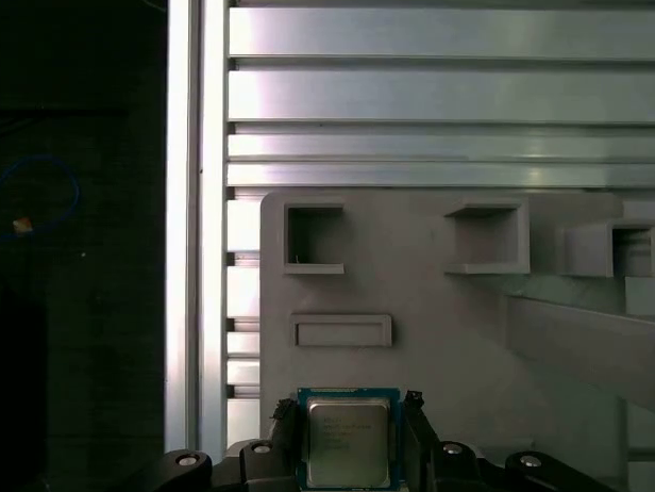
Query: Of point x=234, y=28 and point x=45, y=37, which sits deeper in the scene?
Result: point x=45, y=37
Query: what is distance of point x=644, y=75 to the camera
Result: approx. 26.4cm
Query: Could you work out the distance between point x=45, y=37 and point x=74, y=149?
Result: approx. 31.9cm
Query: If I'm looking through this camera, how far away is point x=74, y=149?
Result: approx. 112.8cm
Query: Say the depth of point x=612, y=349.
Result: approx. 15.5cm
